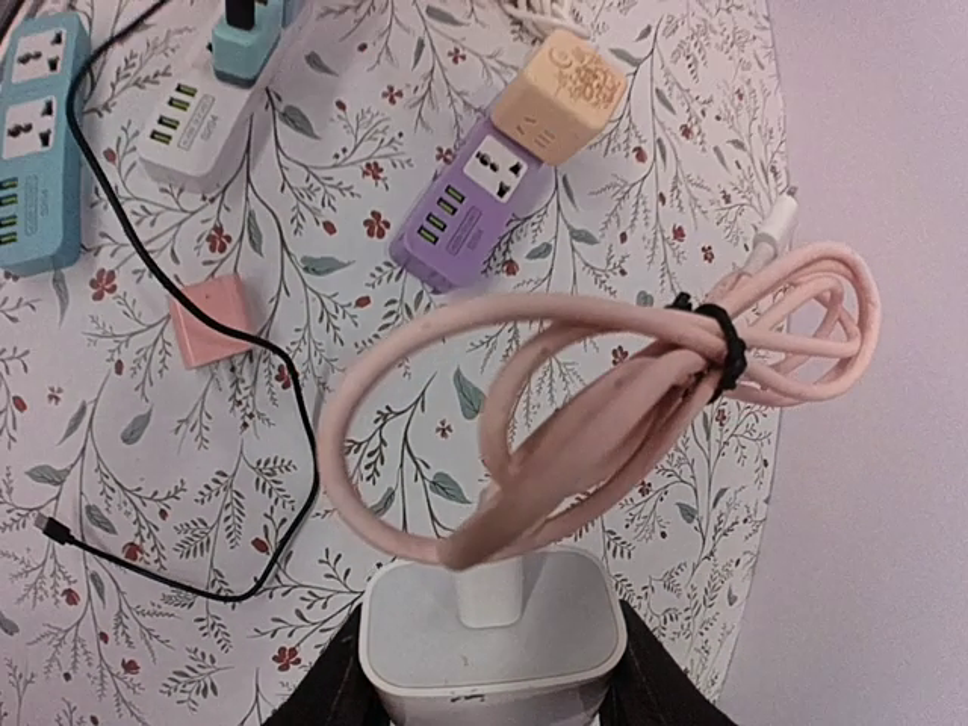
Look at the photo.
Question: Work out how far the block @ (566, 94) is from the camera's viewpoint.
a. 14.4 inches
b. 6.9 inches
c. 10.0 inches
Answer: c. 10.0 inches

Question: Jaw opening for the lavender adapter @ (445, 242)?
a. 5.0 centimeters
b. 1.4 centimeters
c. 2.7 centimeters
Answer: a. 5.0 centimeters

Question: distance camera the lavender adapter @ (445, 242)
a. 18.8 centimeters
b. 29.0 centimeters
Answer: b. 29.0 centimeters

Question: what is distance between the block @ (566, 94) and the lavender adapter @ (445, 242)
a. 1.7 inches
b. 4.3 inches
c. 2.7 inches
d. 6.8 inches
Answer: b. 4.3 inches

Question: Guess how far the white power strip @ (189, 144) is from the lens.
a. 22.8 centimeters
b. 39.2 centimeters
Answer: a. 22.8 centimeters

